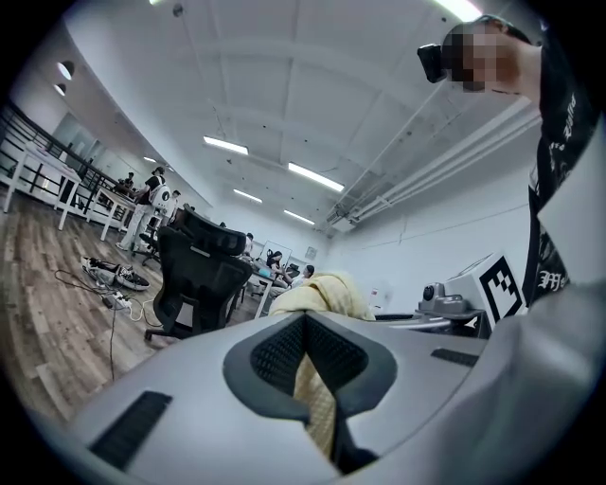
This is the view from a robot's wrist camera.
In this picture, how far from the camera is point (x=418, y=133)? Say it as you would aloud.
one hundred sixty-seven centimetres
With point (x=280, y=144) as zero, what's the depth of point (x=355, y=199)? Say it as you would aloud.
sixty-seven centimetres
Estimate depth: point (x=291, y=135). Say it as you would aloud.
two hundred eighty-two centimetres
